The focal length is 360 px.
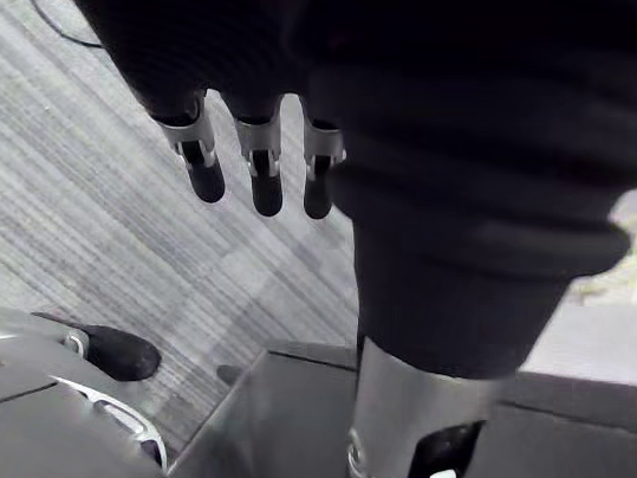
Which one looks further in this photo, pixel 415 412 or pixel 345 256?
pixel 345 256

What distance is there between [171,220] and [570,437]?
1.902ft

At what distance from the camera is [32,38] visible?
0.552m

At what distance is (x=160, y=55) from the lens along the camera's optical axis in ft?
0.215

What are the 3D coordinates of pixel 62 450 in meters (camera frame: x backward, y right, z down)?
(-0.146, -0.105, 0.086)

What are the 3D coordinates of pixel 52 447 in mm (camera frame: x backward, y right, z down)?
(-144, -107, 84)

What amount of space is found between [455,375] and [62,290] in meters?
0.604

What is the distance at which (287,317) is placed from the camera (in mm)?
635

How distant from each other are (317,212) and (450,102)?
132 millimetres

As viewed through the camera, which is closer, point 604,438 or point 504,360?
point 504,360

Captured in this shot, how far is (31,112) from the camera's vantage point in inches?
21.24

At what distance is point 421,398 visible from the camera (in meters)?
0.063

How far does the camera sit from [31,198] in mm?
525

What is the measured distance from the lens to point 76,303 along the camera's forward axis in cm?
52.6

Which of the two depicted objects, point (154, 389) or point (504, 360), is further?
point (154, 389)

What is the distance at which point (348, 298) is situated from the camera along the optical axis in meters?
0.684

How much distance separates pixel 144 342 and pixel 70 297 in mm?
119
